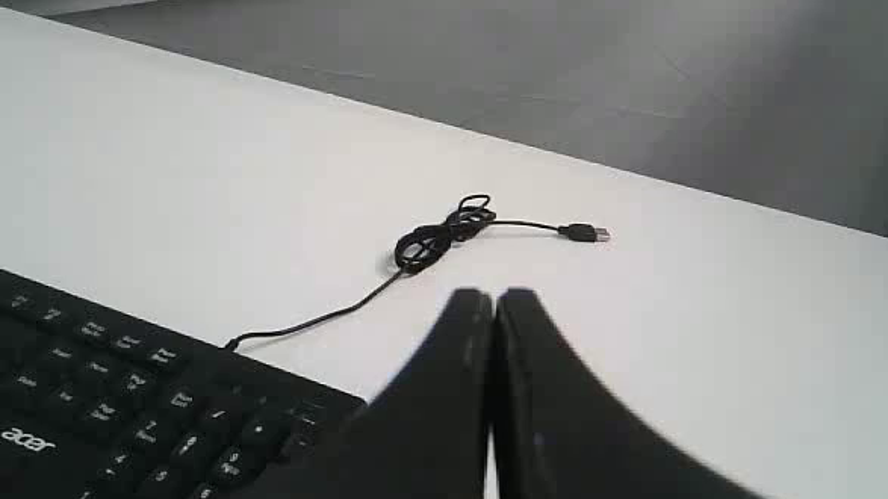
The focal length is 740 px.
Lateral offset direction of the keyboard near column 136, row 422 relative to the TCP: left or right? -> Left
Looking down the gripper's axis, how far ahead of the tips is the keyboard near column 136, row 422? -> ~5.5 inches
